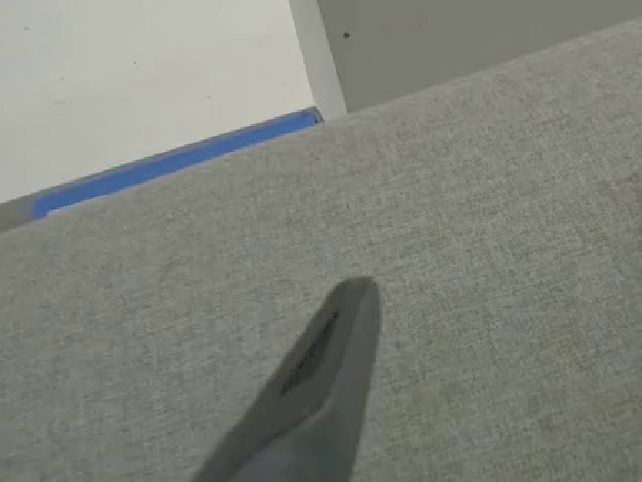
> Say which is nearer to the lens: point [17, 120] or point [0, 353].
point [0, 353]
> Range to point [462, 106] (mm)? Roughly is fine.
198
> From where this photo was taken, how far away is point [372, 135] (mm)? Roughly is fine.
204
> What depth would a depth sensor at the camera report for point [37, 37] (mm)? Roughly is fine.
565
> Please tell me the depth of point [461, 384] as seen from the camera. (in mm) Roughly is fine.
162
